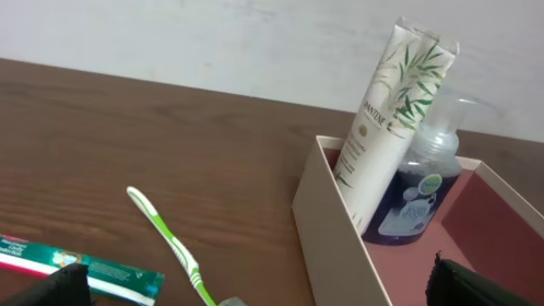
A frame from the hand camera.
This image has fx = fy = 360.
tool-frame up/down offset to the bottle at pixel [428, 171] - 0.081 m down
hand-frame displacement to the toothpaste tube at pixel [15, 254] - 0.169 m to the left; 0.102 m down; 0.123 m forward
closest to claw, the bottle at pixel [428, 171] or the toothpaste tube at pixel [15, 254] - the toothpaste tube
